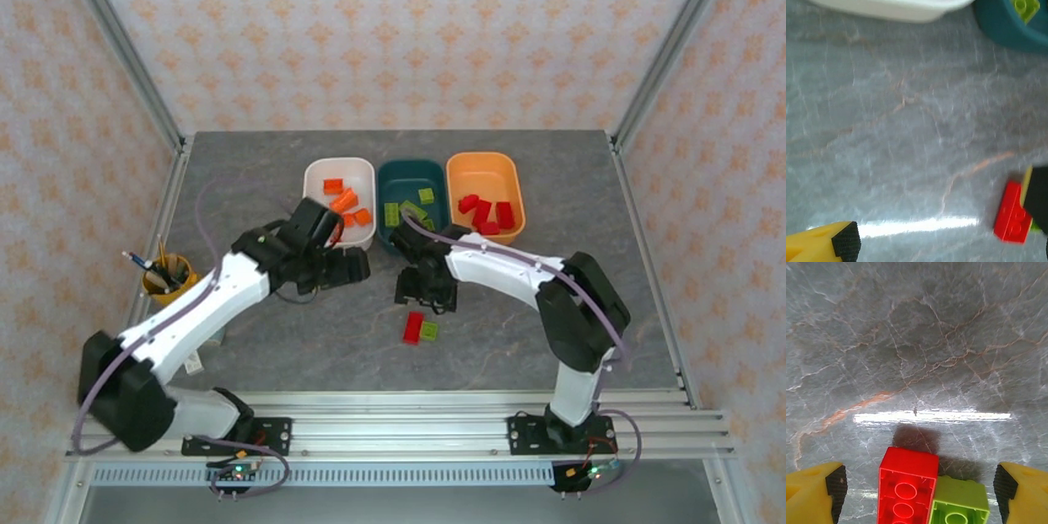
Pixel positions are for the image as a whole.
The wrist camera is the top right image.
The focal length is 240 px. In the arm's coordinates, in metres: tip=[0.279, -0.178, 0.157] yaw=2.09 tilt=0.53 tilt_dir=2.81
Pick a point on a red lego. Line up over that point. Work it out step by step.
Red lego: pixel (1013, 212)
Going straight down, the gripper lands at: (893, 166)
Offset right in the picture ~ 0.122 m
Offset up in the picture ~ -0.058 m
Picture right, in the arm's axes = (cos(yaw), sin(yaw)) = (cos(2.09), sin(2.09)) = (-0.496, 0.868)
Picture up, in the arm's axes = (-sin(yaw), cos(yaw)) = (-0.868, -0.496)
Move = offset right * picture right + offset up * picture up = 0.122 * (-0.496, 0.868) + (-0.058) * (-0.868, -0.496) = (-0.010, 0.135) m
Goal = tip + move = (0.279, -0.178) + (-0.010, 0.135) = (0.269, -0.043) m
Distance to move = sqrt((-0.010)**2 + 0.135**2) = 0.135 m
Lined up already (within 0.02 m)? 0.135 >= 0.02, so no
